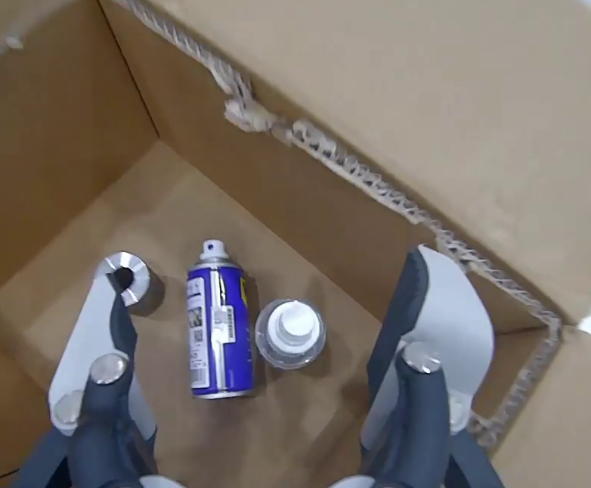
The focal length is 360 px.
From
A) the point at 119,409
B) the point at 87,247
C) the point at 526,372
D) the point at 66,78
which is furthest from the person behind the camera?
the point at 87,247

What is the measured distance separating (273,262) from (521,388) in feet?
0.65

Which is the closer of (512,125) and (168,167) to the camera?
(512,125)

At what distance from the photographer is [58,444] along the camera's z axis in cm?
7.9

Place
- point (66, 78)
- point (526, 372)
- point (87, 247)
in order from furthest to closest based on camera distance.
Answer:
point (87, 247) → point (66, 78) → point (526, 372)

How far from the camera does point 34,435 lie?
21.4cm

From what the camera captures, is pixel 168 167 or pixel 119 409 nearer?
pixel 119 409

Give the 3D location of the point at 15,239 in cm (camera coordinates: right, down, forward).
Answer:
(-21.6, -0.2, 26.8)

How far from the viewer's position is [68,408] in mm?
77

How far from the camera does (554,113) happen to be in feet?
0.53

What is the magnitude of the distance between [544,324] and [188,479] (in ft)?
0.81

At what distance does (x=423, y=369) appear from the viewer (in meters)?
0.08

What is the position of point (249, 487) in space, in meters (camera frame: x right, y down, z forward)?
(-0.034, 0.175, 0.257)

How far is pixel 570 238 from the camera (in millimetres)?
155

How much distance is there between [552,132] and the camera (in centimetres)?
16.2

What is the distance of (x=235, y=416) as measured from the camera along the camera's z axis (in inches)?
10.66

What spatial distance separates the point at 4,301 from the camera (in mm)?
284

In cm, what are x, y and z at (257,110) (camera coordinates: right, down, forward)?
(-2.0, -6.8, 18.9)

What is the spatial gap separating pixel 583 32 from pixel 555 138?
2.26 inches

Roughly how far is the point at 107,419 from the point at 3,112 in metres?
0.21

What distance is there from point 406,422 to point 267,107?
0.515 feet

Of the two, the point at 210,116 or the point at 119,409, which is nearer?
the point at 119,409

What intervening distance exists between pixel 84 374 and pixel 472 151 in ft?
0.54
